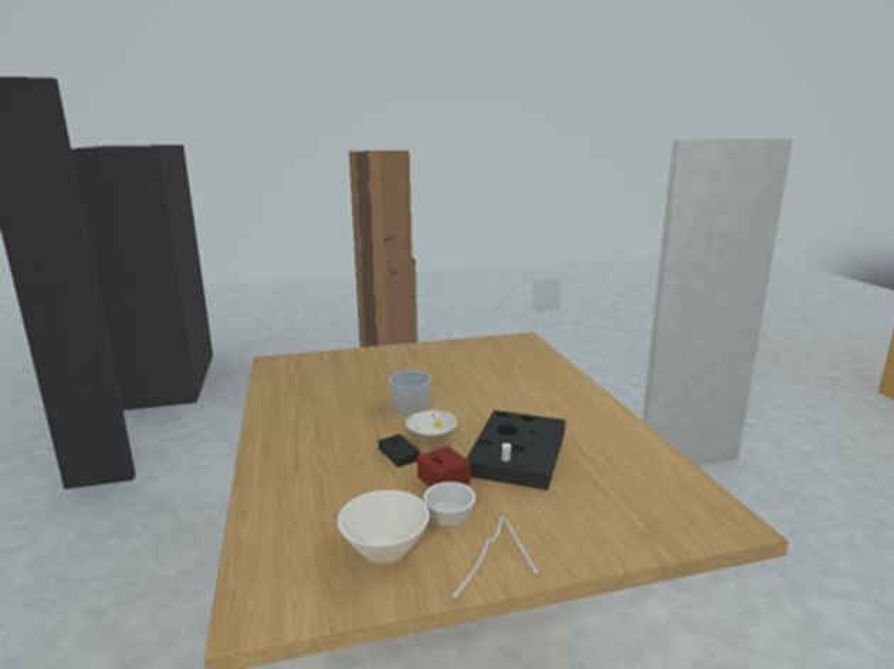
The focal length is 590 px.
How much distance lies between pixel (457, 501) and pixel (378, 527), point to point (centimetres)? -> 14.5 centimeters
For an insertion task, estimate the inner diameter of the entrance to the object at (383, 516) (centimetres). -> 12.4 centimeters
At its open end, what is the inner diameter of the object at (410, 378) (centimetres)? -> 8.5 centimeters
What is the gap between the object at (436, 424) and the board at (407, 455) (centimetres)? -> 1.8 centimeters
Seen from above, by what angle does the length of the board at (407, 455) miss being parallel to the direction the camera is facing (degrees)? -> 33 degrees
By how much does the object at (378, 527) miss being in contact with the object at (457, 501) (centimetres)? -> 3.0 centimeters
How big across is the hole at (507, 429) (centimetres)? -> 4.4 centimeters
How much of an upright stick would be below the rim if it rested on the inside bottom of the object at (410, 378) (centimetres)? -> 6.9 centimeters
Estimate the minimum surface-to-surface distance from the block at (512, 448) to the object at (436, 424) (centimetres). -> 5.3 centimeters
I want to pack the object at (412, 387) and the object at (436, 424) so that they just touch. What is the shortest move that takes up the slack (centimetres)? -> 3.8 centimeters
